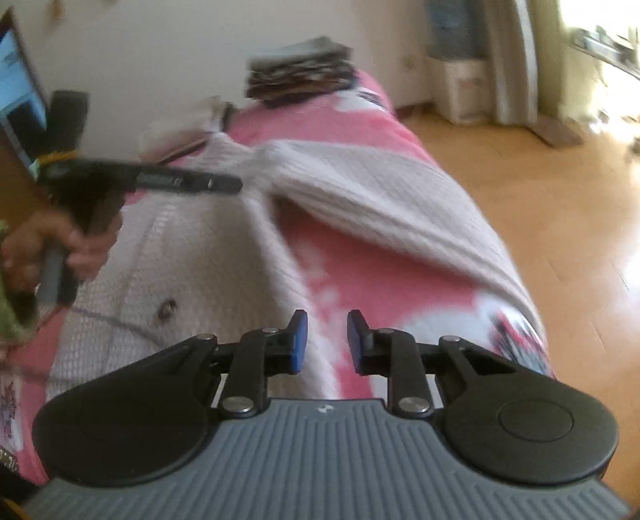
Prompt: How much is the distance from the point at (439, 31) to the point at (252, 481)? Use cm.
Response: 172.3 centimetres

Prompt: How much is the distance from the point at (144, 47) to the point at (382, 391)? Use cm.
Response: 177.8 centimetres

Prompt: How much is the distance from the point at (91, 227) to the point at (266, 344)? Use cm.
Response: 21.3 centimetres

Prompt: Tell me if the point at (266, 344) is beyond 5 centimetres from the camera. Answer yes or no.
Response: Yes

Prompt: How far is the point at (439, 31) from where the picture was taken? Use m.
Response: 1.113 metres

